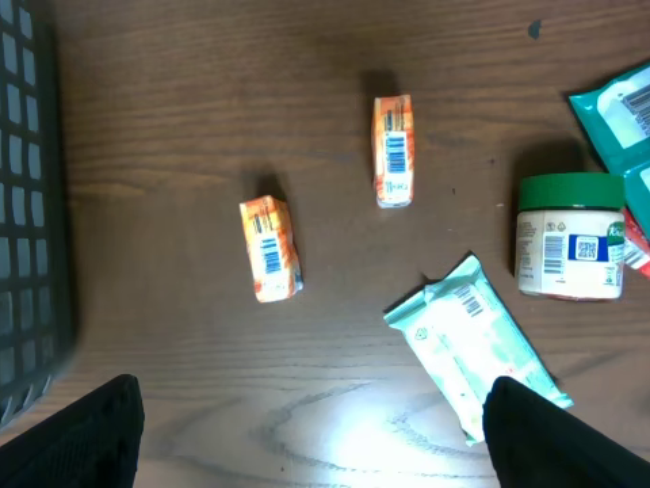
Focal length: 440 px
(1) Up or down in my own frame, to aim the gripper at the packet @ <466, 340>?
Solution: down
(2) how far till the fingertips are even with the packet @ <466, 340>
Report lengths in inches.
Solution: 7.7 in
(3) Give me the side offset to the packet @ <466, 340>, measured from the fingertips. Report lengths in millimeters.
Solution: 120 mm right
